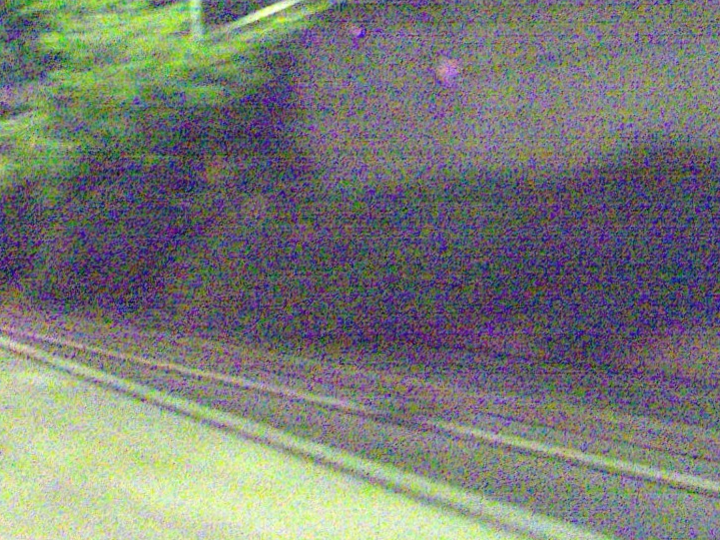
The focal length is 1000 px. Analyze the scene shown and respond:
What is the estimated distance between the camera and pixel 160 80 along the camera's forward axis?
1313 cm

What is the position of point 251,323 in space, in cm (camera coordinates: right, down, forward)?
(-98, 47, 985)

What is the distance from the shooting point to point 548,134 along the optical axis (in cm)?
871

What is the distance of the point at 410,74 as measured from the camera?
33.6ft

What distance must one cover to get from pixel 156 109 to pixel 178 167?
308 cm

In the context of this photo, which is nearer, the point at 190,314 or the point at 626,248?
the point at 626,248

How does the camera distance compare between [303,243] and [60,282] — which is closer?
[303,243]

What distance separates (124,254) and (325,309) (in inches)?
152

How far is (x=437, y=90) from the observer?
32.4 ft

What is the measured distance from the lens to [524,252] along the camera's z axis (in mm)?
7313

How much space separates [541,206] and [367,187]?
3732 mm

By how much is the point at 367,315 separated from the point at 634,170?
8.51ft

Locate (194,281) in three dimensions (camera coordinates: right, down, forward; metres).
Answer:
(-1.78, 0.10, 11.63)

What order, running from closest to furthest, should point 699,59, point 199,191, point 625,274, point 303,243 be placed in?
1. point 625,274
2. point 699,59
3. point 303,243
4. point 199,191

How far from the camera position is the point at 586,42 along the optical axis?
326 inches

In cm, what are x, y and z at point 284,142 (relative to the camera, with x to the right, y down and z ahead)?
(-87, -151, 1232)

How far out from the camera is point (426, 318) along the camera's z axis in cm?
791

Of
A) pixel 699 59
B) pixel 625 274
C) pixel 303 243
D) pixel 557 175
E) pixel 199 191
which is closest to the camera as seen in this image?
pixel 625 274

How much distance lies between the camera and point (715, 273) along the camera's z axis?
19.7 feet

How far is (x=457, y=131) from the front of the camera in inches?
380

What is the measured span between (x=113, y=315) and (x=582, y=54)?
6.42 metres

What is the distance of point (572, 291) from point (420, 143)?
3556 mm

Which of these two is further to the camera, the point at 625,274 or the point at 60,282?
the point at 60,282
